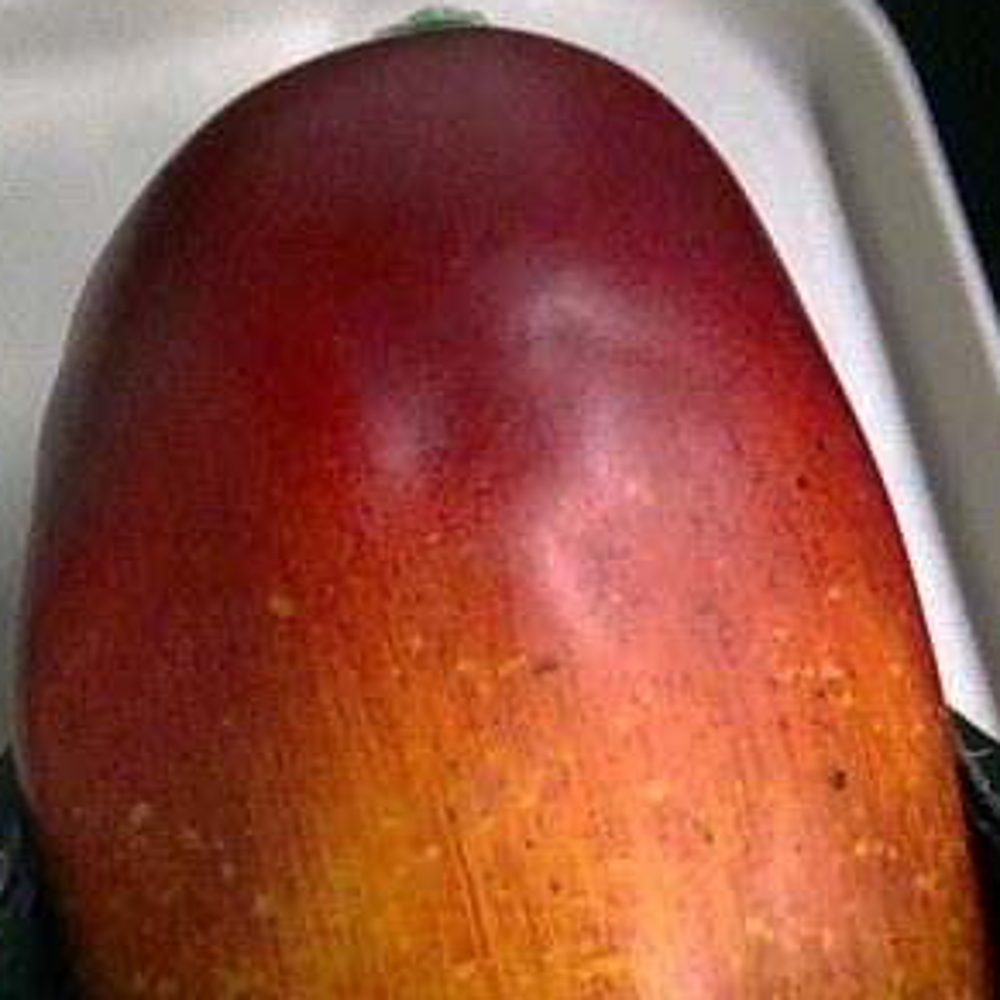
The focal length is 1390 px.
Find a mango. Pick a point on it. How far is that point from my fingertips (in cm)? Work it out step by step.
Where the fingertips would meet: at (487, 738), depth ≈ 10.0 cm
Mango: at (506, 709), depth ≈ 7.0 cm
Forward = object depth - fingertip depth = 7.0 - 10.0 = -3.0 cm
Right of the fingertips ≈ -0.2 cm
Down from the fingertips ≈ -0.8 cm
Straight-line distance = sqrt(forward^2 + right^2 + down^2) = sqrt((-3.0)^2 + (-0.2)^2 + (-0.8)^2) = 3.1 cm
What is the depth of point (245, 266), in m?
0.084
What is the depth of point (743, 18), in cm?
16.7
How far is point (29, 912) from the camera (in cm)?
7.8
